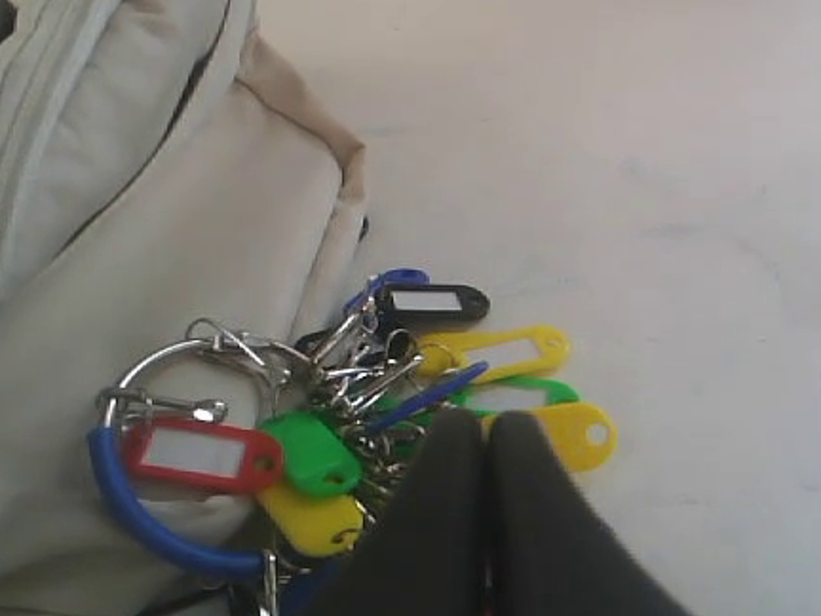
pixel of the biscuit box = Not in this picture.
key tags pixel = (x=316, y=457)
